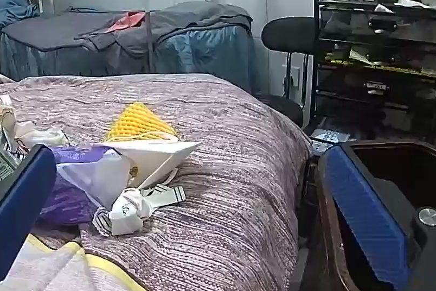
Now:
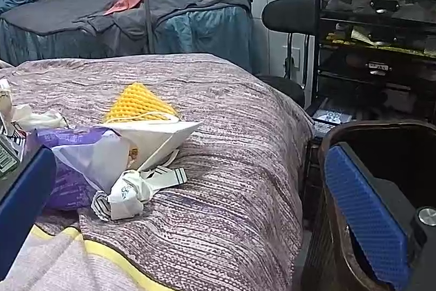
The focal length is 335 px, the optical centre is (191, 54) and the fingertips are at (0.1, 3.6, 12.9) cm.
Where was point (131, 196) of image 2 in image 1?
[132, 212]
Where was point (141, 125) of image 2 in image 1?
[141, 144]
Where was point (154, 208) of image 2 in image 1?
[153, 224]
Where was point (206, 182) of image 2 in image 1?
[204, 200]
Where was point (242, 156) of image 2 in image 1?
[239, 175]
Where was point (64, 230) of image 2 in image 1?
[65, 244]
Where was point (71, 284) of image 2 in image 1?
out of view
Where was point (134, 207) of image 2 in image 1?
[134, 223]
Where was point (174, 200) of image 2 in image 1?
[173, 217]
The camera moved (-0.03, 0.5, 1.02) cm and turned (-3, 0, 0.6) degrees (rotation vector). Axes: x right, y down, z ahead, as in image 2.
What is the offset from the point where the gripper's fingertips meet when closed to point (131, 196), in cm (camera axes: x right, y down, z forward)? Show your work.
Match in image 1: (132, 212)
Lens distortion: too large to triangulate
Estimated depth ≈ 23.2 cm
Right of the camera ≈ -4.5 cm
Down from the camera ≈ 10.6 cm
From the fingertips = (right, down, depth) − fingertips = (-4.5, 10.6, 23.2) − (0.1, 3.6, 12.9) = (-4.6, 7.0, 10.3) cm
Would closing now pinch that exact spot? no
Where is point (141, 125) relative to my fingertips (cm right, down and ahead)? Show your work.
Match in image 1: (141, 144)
Lens distortion: small
Corrected for the turn = (141, 144) rotated by (3, 0, -0.6) degrees = (142, 126)
Disparity in x = 142 − 141 = 1 px, too small to triangulate
Estimated depth ≈ 30.5 cm
Right of the camera ≈ -4.7 cm
Down from the camera ≈ 6.6 cm
From the fingertips = (right, down, depth) − fingertips = (-4.7, 6.6, 30.5) − (0.1, 3.6, 12.9) = (-4.8, 3.0, 17.6) cm
Would closing now pinch that exact spot? no
